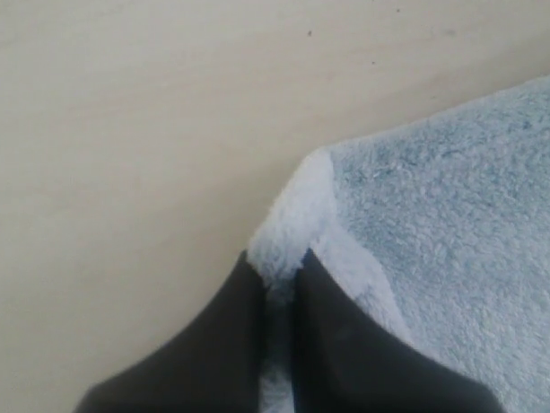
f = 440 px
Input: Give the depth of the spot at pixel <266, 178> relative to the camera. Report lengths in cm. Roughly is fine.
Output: 16 cm
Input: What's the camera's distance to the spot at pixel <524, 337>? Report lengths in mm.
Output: 166 mm
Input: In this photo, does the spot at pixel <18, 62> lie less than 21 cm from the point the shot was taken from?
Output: Yes
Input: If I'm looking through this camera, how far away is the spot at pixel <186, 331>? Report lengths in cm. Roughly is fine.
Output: 8 cm
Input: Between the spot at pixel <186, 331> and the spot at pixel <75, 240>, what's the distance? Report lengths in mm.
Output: 101 mm
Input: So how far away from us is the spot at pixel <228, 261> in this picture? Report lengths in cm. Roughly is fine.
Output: 16 cm
